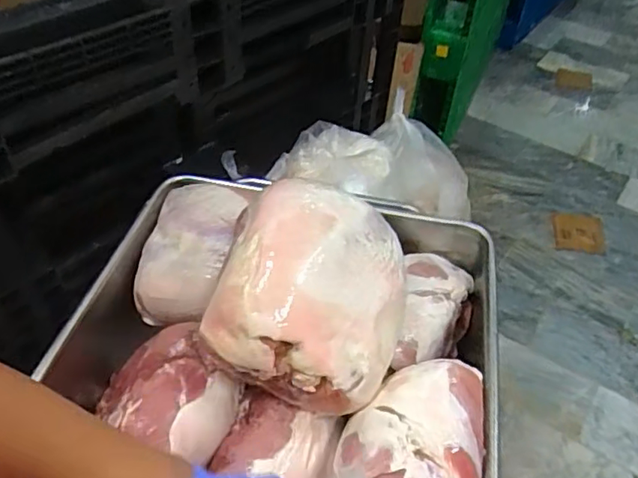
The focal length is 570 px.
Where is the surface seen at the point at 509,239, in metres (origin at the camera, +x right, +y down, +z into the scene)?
(0.608, 0.001, 1.862)

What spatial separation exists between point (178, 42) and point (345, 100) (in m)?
0.534

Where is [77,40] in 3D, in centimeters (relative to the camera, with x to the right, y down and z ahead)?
(-38.1, -31.3, 87.5)

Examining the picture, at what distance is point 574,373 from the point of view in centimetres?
156.5

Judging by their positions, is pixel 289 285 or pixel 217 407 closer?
pixel 289 285

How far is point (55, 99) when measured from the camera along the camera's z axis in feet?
2.955

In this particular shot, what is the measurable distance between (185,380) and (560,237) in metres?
1.440

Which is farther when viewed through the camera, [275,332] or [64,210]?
[64,210]

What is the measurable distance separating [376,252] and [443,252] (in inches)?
12.62

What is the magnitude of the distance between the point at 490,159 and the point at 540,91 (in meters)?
0.448

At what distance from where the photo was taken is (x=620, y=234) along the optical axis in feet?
6.103

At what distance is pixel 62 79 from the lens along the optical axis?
35.10 inches

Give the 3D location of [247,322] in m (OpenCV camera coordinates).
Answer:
(-0.092, 0.108, 0.726)

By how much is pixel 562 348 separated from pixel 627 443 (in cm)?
27.7

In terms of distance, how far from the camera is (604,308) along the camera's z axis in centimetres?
169.4

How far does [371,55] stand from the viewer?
4.626ft

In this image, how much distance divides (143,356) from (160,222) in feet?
0.853

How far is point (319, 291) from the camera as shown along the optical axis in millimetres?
755

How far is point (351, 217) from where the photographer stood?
0.818m

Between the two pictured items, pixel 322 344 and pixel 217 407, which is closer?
pixel 322 344

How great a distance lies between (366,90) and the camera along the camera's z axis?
1.469 metres

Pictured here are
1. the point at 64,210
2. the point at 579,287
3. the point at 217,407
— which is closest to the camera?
the point at 217,407

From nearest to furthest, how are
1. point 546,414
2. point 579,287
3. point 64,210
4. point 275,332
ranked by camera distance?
point 275,332 < point 64,210 < point 546,414 < point 579,287
